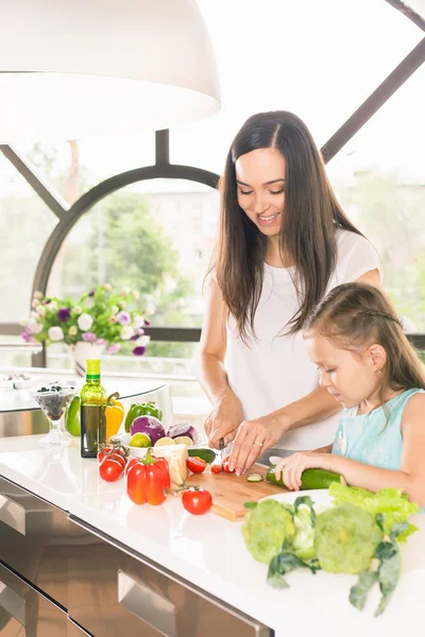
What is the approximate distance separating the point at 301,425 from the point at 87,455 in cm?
55

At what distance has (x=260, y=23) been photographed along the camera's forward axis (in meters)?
5.07

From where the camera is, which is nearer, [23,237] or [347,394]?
[347,394]

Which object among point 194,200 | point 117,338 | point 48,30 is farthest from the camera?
point 194,200

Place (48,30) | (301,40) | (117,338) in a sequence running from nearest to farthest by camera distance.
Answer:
(48,30) → (117,338) → (301,40)

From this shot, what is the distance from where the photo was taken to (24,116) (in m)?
2.09

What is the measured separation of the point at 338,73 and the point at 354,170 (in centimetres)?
59

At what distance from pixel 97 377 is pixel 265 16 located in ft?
11.8

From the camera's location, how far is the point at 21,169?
5332 mm

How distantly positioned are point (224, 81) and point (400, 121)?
116 centimetres

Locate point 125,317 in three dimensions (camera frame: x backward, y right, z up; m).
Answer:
(-4.02, -0.42, 0.00)

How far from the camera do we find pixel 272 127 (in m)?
2.10

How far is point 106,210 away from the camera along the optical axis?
7.89m

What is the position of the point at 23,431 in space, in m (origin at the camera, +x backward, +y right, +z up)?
(-2.61, -0.59, -0.36)

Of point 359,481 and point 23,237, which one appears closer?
point 359,481

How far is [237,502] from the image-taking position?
5.40 feet

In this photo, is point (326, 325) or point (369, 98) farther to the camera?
point (369, 98)

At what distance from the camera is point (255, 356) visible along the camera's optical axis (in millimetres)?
2270

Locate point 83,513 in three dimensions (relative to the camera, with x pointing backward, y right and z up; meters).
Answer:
(-1.71, -0.27, -0.40)

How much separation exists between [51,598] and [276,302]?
957 millimetres

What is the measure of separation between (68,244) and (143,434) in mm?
6271

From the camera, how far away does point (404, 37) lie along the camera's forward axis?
4422mm

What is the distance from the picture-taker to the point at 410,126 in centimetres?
484
